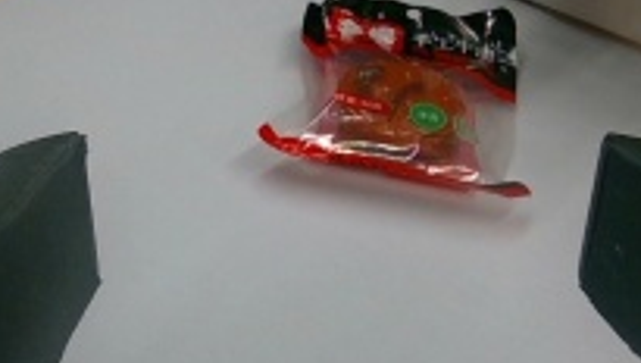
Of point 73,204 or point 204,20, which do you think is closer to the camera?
point 73,204

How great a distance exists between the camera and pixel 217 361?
0.746 ft

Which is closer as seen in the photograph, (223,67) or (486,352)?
(486,352)

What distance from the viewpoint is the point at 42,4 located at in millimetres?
379

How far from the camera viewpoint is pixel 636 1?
38.8 cm

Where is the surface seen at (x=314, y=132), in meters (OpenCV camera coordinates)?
(-0.003, -0.021, 0.297)

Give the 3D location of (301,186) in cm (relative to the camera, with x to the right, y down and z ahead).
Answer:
(-0.9, 0.2, 29.5)

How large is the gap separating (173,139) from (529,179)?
6.45 inches

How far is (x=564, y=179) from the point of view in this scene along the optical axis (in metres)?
0.316

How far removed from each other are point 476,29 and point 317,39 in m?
0.095

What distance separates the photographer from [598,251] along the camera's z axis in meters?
0.102

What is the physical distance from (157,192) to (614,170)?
0.215 meters

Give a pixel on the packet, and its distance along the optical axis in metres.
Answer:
[408,92], 0.317 metres

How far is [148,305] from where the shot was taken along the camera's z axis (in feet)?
0.791

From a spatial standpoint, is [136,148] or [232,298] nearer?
[232,298]

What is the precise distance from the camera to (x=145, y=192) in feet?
0.925

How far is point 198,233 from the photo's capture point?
0.269 meters

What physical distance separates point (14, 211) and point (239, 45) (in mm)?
304
